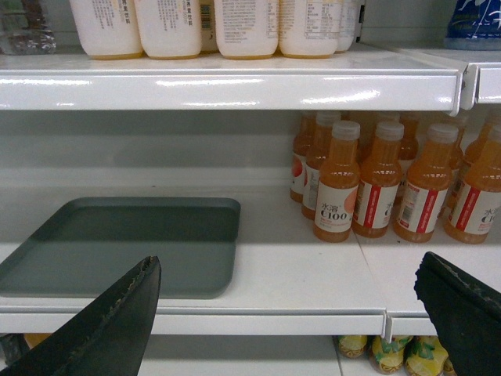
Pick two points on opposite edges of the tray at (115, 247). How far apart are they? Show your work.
Real size ≈ 34.4 cm
Edge pixels: (18, 247), (235, 247)
Apparent size = 235 − 18 = 217 px
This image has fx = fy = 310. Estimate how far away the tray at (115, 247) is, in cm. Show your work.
Distance from the camera = focal length × real size / apparent size = 310 × 34.4 / 217 = 49.1 cm
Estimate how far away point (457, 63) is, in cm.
27.2
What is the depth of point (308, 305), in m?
0.410
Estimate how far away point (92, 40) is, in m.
0.315
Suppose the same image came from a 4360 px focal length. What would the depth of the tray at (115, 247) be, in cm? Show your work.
Distance from the camera = focal length × real size / apparent size = 4360 × 34.4 / 217 = 691.2 cm
